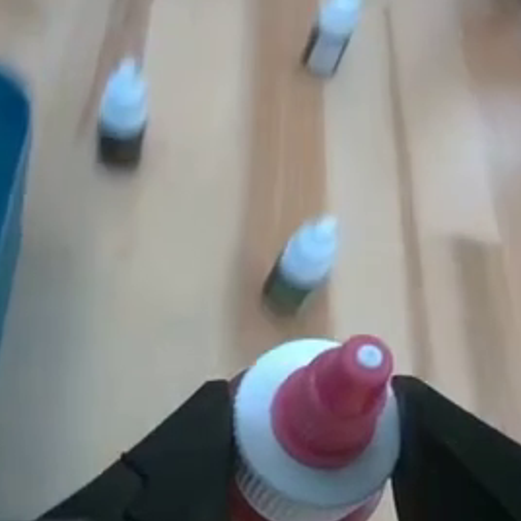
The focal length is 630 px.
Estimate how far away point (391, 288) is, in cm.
27.4
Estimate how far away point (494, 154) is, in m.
0.334
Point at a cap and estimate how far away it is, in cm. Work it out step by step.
Location: (331, 395)
Opposite edges: (309, 361), (367, 444)
Apparent size = √((367 − 309)² + (444 − 361)²) = 101 px
True size ≈ 1.4 cm
Distance = focal length × true size / apparent size = 630 × 1.4 / 101 = 8.7 cm
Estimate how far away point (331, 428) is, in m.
0.086
